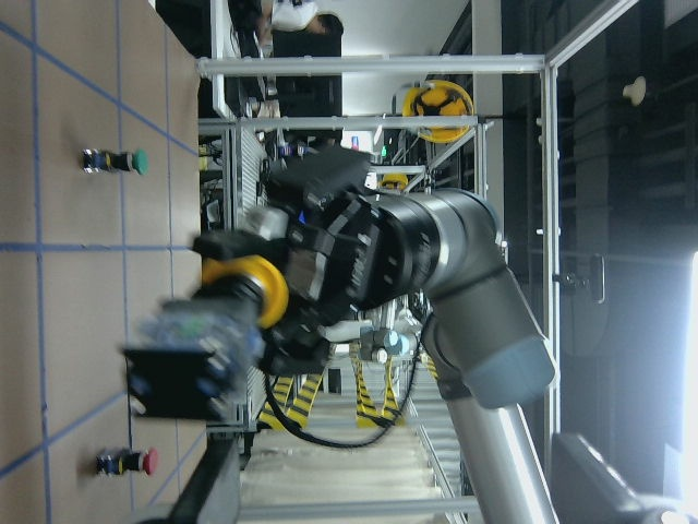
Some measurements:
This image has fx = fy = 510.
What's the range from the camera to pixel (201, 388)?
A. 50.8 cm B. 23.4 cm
B. 23.4 cm
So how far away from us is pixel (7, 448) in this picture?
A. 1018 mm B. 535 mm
B. 535 mm
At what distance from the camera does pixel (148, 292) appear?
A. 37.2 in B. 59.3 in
A. 37.2 in
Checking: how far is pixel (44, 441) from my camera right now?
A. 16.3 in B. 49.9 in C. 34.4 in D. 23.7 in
D. 23.7 in
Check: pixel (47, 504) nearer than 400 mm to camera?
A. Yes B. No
B. No
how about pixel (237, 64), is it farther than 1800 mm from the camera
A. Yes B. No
B. No
